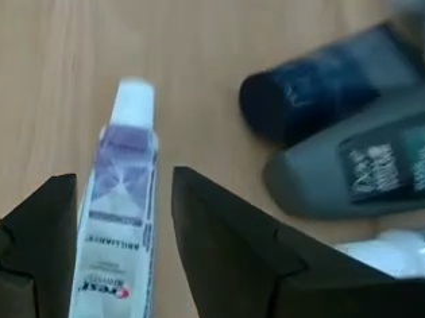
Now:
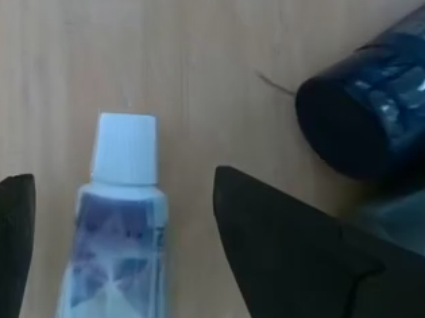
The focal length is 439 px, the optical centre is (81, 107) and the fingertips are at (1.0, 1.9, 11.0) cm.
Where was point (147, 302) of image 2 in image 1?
[144, 198]
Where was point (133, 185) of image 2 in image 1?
[138, 124]
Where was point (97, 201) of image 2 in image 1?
[116, 129]
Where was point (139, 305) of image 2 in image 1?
[138, 200]
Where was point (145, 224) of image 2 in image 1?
[146, 144]
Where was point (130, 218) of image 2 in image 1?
[136, 140]
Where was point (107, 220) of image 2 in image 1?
[121, 141]
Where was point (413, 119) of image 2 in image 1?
[304, 98]
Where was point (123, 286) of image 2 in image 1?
[129, 186]
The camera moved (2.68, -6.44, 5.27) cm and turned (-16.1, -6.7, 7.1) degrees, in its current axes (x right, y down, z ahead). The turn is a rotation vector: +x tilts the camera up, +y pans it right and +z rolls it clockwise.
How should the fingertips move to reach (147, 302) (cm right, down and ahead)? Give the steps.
Match in image 1: (144, 198)
Lens distortion: small
Corrected for the turn = (144, 198) rotated by (16.1, 6.7, -7.1) degrees = (200, 62)
Shift in y = 62 − 302 = -240 px
Pixels from centre = 62 − 107 = -45 px
Depth = (focal length × move down − pixels from centre × move ahead) / shift = (439 × (-6.44) − (-45) × 5.27) / (-240) = (-2827.16 − (-237.15)) / (-240) = -2590.01 / (-240) = 10.8 cm
Right of the camera = (x − centre x) × depth / focal length = (147 − 81) × 10.8 / 439 = 1.6 cm
Down from the camera = (y − centre y) × depth / focal length = (302 − 107) × 10.8 / 439 = 4.8 cm
From the fingertips = (right, down, depth) − fingertips = (1.6, 4.8, 10.8) − (1.0, 1.9, 11.0) = (0.6, 2.9, -0.2) cm
Between the fingers? no
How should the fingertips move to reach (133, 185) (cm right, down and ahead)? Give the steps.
Match in image 1: (138, 124)
Lens distortion: small
Corrected for the turn = (138, 124) rotated by (16.1, 6.7, -7.1) degrees = (188, -13)
Shift in y = -13 − 185 = -198 px
Pixels from centre = -13 − 107 = -120 px
Depth = (focal length × move down − pixels from centre × move ahead) / shift = (439 × (-6.44) − (-120) × 5.27) / (-198) = (-2827.16 − (-632.4)) / (-198) = -2194.76 / (-198) = 11.1 cm
Right of the camera = (x − centre x) × depth / focal length = (133 − 81) × 11.1 / 439 = 1.3 cm
Down from the camera = (y − centre y) × depth / focal length = (185 − 107) × 11.1 / 439 = 2.0 cm
From the fingertips = (right, down, depth) − fingertips = (1.3, 2.0, 11.1) − (1.0, 1.9, 11.0) = (0.3, 0.1, 0.1) cm
Between the fingers? yes
